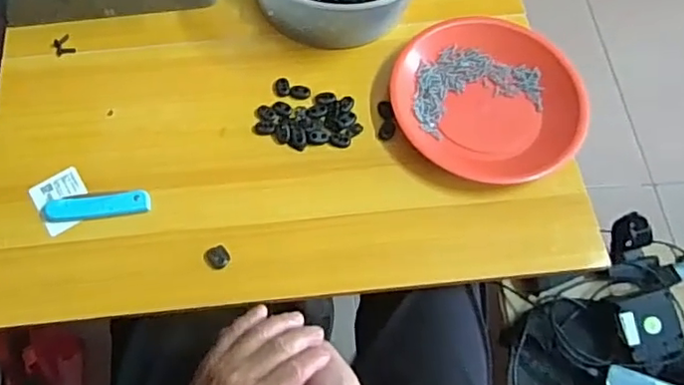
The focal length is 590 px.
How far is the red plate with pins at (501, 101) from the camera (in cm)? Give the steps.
Edges: (388, 100), (588, 100)
Actual span ≈ 20.7 cm
Apparent span = 588 - 388 = 200 px
Depth = focal length · actual span / apparent span = 590 · 20.7 / 200 = 61.1 cm
